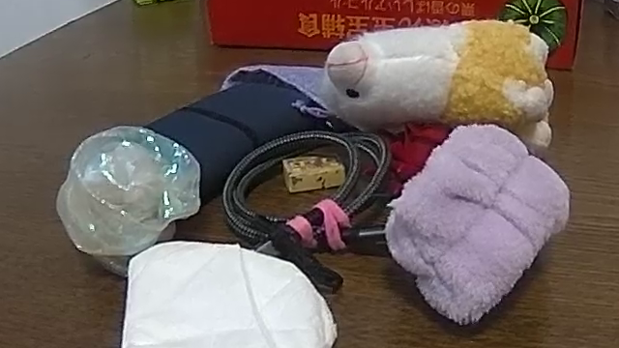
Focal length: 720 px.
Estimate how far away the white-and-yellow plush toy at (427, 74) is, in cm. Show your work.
Physical span ~ 11.5 cm
Edge pixels: (325, 61), (553, 90)
Span in pixels = sqrt((553 - 325)**2 + (90 - 61)**2) = 230 px
Distance = focal length * physical span / span in pixels = 720 * 11.5 / 230 = 36.0 cm
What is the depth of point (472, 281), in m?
0.260
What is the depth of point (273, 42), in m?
0.630
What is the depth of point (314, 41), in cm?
61.9
